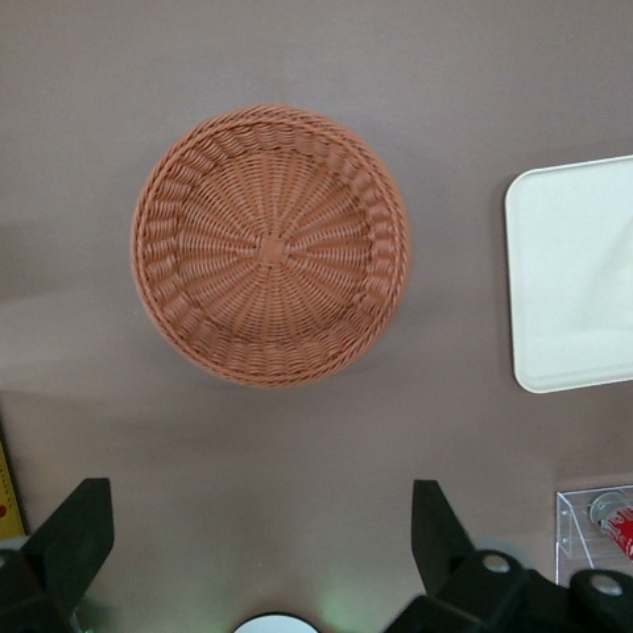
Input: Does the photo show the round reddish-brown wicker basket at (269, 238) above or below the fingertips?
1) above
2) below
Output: 1
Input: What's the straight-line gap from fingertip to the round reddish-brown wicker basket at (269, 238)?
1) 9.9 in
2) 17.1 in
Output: 2
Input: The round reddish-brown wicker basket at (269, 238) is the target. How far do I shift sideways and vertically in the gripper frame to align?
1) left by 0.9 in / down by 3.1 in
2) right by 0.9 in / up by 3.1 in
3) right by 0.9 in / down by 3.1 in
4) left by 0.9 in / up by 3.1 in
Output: 4
